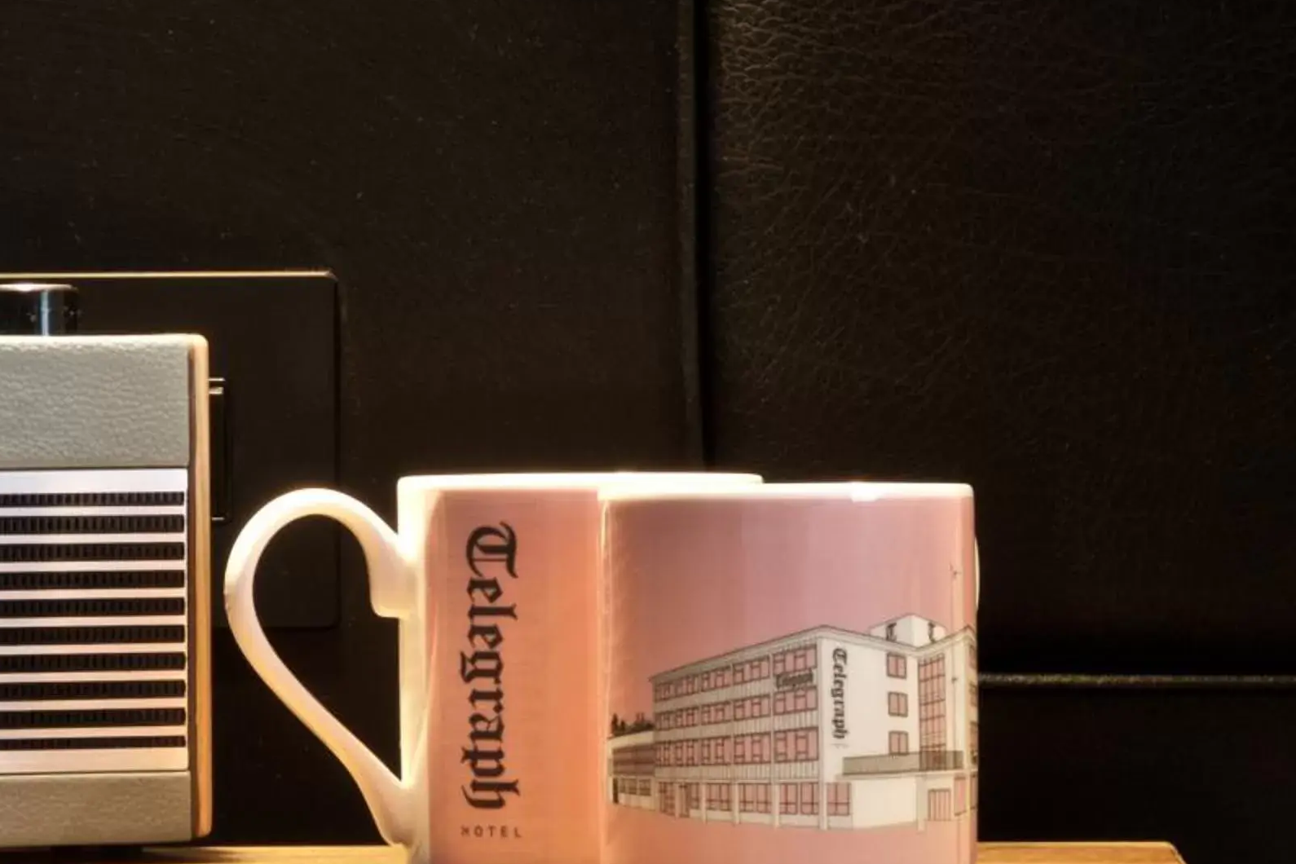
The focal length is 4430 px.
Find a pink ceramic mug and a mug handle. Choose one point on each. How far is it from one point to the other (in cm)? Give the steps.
Pink ceramic mug: at (472, 667), depth ≈ 100.2 cm
Mug handle: at (276, 667), depth ≈ 101.6 cm
Difference in the image plane ≈ 4.4 cm
Depth difference = 101.6 - 100.2 = 1.4 cm
Straight-line distance = sqrt(difference in the image plane^2 + depth difference^2) = sqrt(4.4^2 + 1.4^2) = 4.6 cm
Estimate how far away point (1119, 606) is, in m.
1.097
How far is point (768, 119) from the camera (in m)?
1.108
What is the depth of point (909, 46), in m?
1.104
